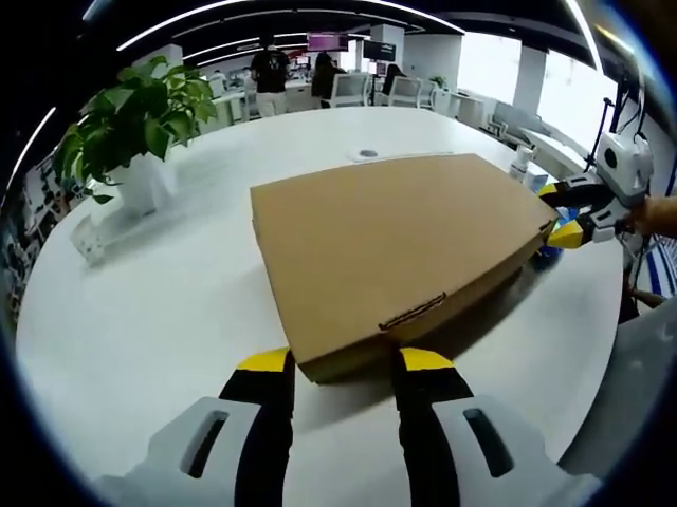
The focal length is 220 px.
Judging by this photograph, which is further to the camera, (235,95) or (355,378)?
(235,95)

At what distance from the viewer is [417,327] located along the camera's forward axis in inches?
4.36

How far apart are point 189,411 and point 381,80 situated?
164.21 inches

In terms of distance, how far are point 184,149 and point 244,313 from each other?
0.77m

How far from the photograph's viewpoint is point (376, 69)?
2796 millimetres

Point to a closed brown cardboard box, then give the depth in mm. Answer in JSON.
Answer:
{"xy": [397, 248], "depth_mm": 126}

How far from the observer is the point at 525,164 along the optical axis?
0.27m

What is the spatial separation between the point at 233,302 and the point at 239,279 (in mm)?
30

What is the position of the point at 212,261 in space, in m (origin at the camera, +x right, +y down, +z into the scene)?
(-0.166, 0.013, 0.239)

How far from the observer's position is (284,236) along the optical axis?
13.3cm

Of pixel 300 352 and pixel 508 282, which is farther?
pixel 508 282

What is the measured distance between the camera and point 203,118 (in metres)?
0.33

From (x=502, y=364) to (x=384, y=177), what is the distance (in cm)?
20.9

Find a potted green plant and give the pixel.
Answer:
(138, 121)

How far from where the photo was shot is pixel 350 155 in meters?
0.45

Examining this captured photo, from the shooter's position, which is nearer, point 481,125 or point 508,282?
point 508,282

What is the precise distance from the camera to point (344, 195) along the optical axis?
0.16m

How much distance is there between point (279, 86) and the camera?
195.0cm

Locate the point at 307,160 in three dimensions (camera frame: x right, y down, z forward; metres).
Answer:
(-0.081, -0.187, 0.428)

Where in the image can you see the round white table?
(148, 317)
